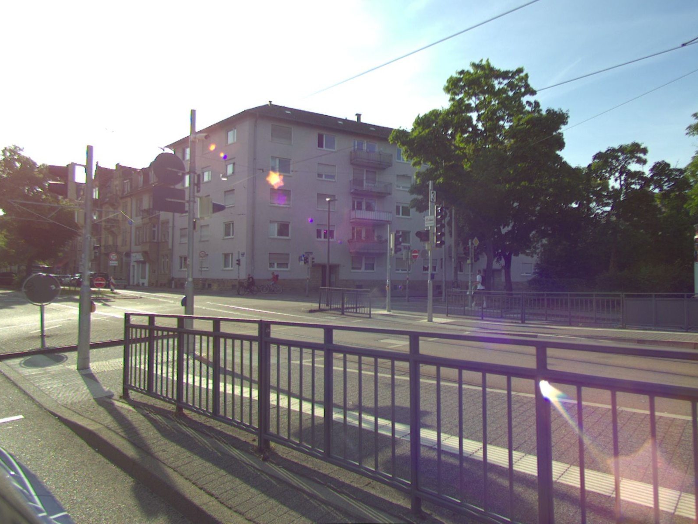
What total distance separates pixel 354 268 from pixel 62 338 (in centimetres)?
3321

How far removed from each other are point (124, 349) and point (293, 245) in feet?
103

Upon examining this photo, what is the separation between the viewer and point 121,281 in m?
59.4

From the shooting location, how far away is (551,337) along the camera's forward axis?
10.5m

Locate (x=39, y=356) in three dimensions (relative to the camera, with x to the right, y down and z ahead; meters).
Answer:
(-5.75, 1.70, 8.35)

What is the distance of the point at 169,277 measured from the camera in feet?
162

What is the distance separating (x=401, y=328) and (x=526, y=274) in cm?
4537

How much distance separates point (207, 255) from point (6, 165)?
60.0 feet

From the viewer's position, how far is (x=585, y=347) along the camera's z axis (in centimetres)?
975

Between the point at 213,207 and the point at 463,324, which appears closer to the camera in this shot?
the point at 213,207

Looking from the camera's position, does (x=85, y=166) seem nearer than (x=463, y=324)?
Yes

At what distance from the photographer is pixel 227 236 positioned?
42.4 m

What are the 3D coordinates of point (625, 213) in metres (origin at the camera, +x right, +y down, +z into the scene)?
(16.25, -2.76, 24.83)

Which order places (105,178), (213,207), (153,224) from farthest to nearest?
(105,178) > (153,224) > (213,207)

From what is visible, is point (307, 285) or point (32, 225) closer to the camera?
point (307, 285)

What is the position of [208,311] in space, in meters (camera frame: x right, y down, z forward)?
(-6.54, 2.23, 20.67)

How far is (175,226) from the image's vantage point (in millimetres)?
48815

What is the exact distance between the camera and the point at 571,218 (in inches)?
1073

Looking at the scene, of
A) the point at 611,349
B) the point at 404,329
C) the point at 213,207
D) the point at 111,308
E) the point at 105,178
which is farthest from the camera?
the point at 105,178

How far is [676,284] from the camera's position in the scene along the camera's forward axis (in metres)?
18.8

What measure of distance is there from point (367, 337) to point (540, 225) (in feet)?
72.2

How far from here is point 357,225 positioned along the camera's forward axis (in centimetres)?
4300

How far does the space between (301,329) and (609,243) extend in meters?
16.1
